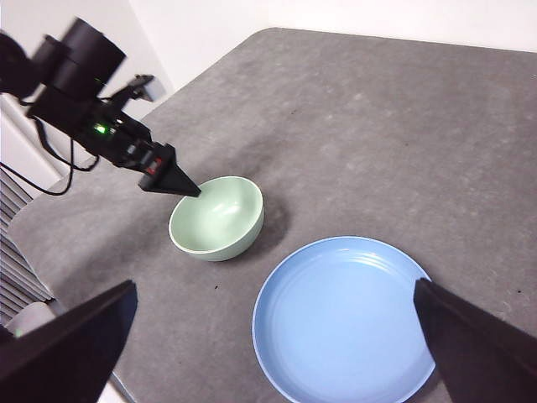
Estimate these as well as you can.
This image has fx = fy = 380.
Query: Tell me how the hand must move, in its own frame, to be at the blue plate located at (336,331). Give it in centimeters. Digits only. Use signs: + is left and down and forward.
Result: -6.6, +20.8, +22.6
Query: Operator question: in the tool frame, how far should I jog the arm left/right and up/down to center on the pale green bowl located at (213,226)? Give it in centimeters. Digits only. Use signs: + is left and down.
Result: +9.2, +16.8
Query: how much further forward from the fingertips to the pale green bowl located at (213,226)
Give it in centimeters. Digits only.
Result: 40.7
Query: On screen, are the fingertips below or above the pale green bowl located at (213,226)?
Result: below
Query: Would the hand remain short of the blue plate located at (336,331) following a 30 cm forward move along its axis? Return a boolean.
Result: false
